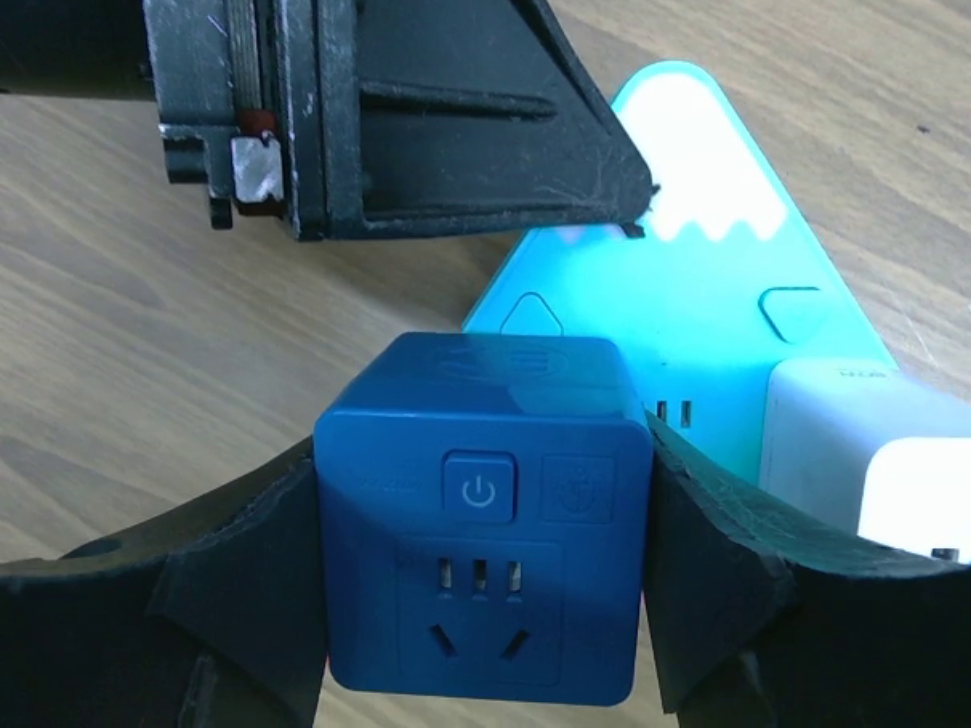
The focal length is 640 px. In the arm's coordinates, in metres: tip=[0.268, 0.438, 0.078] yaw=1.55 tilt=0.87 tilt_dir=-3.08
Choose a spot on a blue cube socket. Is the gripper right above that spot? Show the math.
Blue cube socket: pixel (483, 520)
Going straight down, the gripper lands at: (493, 429)
Error right in the image ≈ 0.003 m
Error up in the image ≈ -0.010 m
Image right, in the arm's axes = (cos(yaw), sin(yaw)) = (cos(1.55), sin(1.55)) = (0.021, 1.000)
Image up, in the arm's axes = (-sin(yaw), cos(yaw)) = (-1.000, 0.021)
Move = error right · image right + error up · image up = 0.003 · (0.021, 1.000) + (-0.010) · (-1.000, 0.021) = (0.010, 0.003) m
Target = tip + move = (0.268, 0.438) + (0.010, 0.003) = (0.278, 0.441) m
Distance to move = √(0.010² + 0.003²) = 0.010 m
Lined up (within 0.02 m)? 0.010 < 0.02, so yes
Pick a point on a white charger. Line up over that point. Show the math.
White charger: pixel (882, 457)
Going straight down, the gripper lands at: (493, 429)
Error right in the image ≈ 0.071 m
Error up in the image ≈ 0.000 m
Image right, in the arm's axes = (cos(yaw), sin(yaw)) = (cos(1.55), sin(1.55)) = (0.021, 1.000)
Image up, in the arm's axes = (-sin(yaw), cos(yaw)) = (-1.000, 0.021)
Move = error right · image right + error up · image up = 0.071 · (0.021, 1.000) + 0.000 · (-1.000, 0.021) = (0.001, 0.071) m
Target = tip + move = (0.268, 0.438) + (0.001, 0.071) = (0.269, 0.509) m
Distance to move = √(0.001² + 0.071²) = 0.071 m
Already lined up (within 0.02 m)? 0.071 ≥ 0.02, so no
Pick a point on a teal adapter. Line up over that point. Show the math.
Teal adapter: pixel (705, 279)
Going straight down, the gripper lands at: (493, 429)
Error right in the image ≈ 0.051 m
Error up in the image ≈ 0.036 m
Image right, in the arm's axes = (cos(yaw), sin(yaw)) = (cos(1.55), sin(1.55)) = (0.021, 1.000)
Image up, in the arm's axes = (-sin(yaw), cos(yaw)) = (-1.000, 0.021)
Move = error right · image right + error up · image up = 0.051 · (0.021, 1.000) + 0.036 · (-1.000, 0.021) = (-0.035, 0.052) m
Target = tip + move = (0.268, 0.438) + (-0.035, 0.052) = (0.233, 0.490) m
Distance to move = √((-0.035)² + 0.052²) = 0.063 m
Already lined up (within 0.02 m)? 0.063 ≥ 0.02, so no
